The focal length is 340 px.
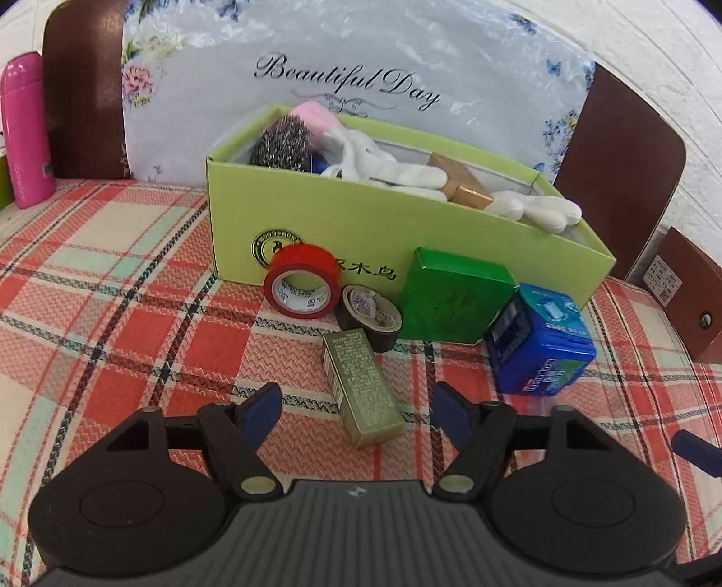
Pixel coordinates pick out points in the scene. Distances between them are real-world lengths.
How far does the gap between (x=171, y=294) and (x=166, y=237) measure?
69 millimetres

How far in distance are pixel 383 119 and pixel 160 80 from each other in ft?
0.75

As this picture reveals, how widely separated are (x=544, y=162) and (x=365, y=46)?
21.3 cm

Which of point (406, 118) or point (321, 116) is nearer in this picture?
point (321, 116)

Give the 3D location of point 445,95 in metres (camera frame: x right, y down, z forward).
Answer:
(0.082, -0.192, 0.255)

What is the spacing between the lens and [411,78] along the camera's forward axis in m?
0.25

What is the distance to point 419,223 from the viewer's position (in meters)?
0.18

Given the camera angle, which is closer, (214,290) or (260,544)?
(260,544)

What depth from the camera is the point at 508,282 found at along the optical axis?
0.596 ft

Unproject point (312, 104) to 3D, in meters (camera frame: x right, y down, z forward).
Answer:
(-0.038, -0.174, 0.253)

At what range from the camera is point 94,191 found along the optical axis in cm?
27.2

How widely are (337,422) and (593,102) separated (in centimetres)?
38.1

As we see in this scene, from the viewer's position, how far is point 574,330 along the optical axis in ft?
0.58

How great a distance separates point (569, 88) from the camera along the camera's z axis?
0.757 ft

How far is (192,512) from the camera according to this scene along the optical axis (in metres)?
0.05

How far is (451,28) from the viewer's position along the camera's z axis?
21.0 centimetres

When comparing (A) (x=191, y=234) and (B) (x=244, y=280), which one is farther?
(A) (x=191, y=234)

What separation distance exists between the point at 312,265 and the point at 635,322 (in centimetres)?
37.1

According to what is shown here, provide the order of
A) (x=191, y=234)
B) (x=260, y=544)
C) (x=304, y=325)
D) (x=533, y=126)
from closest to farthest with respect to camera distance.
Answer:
(x=260, y=544) < (x=304, y=325) < (x=191, y=234) < (x=533, y=126)

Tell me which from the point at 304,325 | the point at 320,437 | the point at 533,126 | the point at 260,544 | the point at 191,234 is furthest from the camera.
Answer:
the point at 533,126

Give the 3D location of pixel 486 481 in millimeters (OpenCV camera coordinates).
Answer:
(28, 38, 62)

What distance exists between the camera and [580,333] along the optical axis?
177 mm

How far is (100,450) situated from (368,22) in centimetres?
32.7
